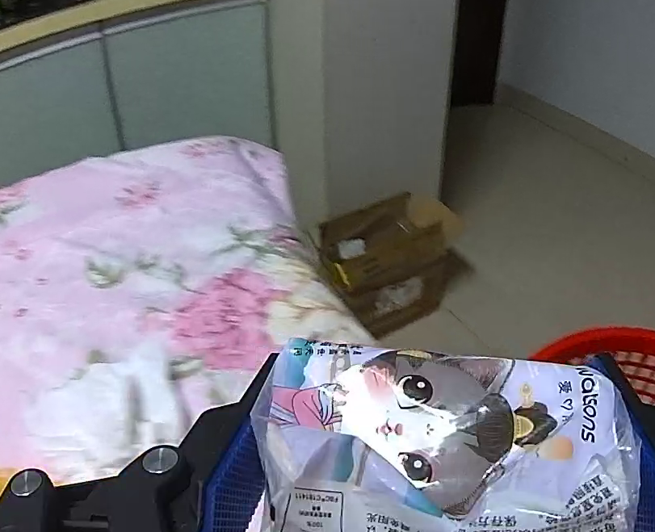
Prompt: How far away does point 276,420 sit from the point where this was shot?
Response: ~9.2 cm.

Prompt: Is the gap between the camera and point 37,272 smaller than 60 cm?
Response: Yes.

Prompt: depth from camera for point 466,217
Response: ~150.9 cm.

Prompt: I want to know how far point 487,488 is from the camera.
Response: ~7.5 cm.

